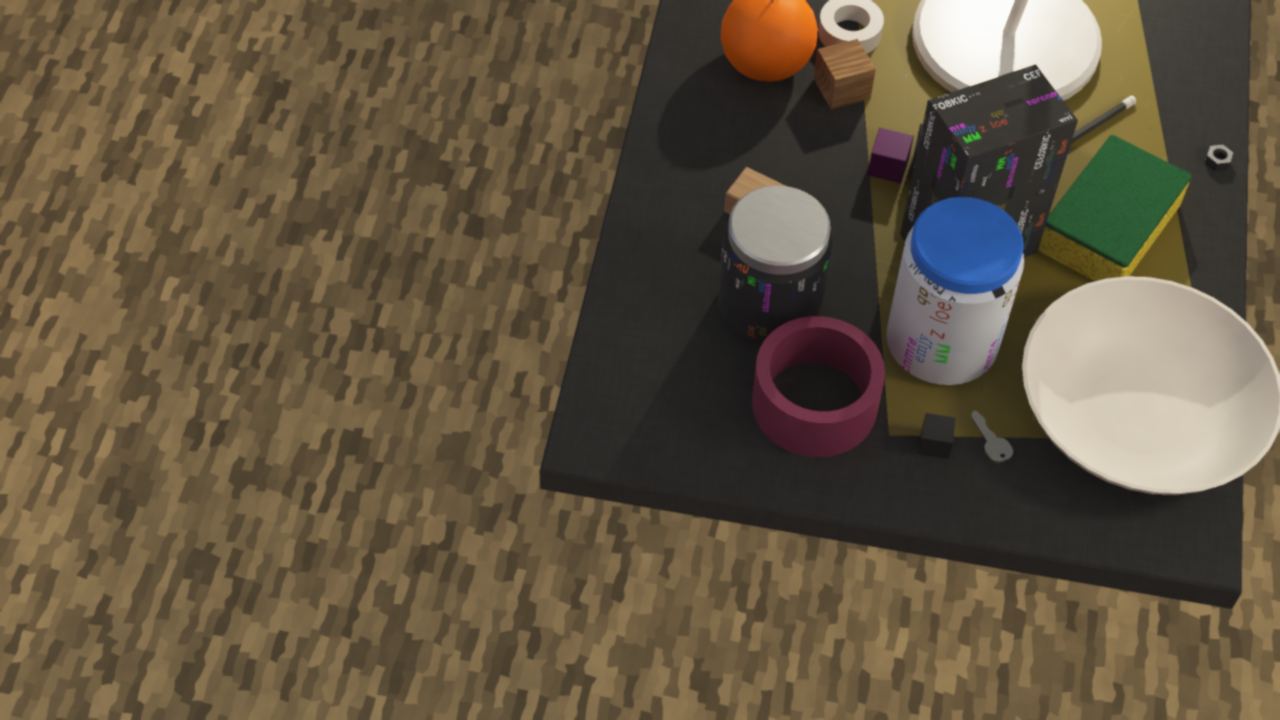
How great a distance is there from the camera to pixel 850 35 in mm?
1664

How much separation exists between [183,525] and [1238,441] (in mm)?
1331

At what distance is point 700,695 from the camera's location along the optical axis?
2.198m

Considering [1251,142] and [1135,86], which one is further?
[1251,142]

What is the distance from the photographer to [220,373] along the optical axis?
2.434 meters

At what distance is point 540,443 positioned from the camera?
238.4 centimetres

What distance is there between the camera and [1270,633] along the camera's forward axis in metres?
2.254

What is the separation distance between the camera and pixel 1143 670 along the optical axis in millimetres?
2224

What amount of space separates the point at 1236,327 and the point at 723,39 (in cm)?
48.4

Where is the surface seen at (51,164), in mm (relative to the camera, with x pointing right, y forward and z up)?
(-803, 2621, 267)

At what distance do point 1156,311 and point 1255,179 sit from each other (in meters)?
1.243

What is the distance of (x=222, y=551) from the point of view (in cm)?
229.2

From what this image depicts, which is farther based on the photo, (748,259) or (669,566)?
(669,566)

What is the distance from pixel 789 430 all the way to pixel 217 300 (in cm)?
126.5

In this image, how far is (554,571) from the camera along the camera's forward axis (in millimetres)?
2284

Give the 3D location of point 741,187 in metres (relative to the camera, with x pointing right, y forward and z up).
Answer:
(0.082, 1.559, 0.140)
